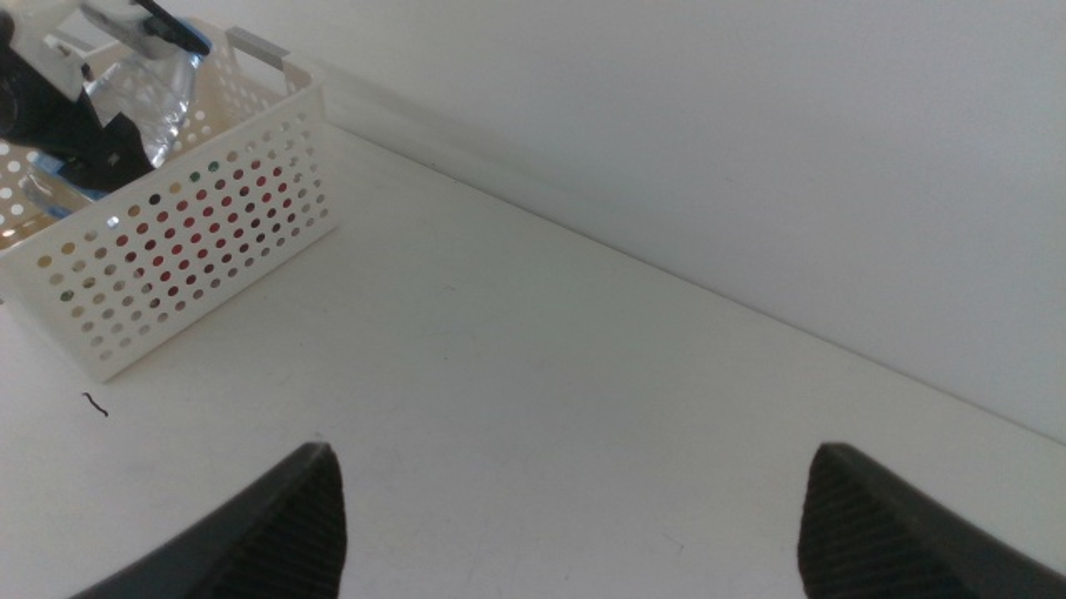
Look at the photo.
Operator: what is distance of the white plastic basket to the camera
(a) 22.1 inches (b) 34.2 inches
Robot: (a) 22.1 inches
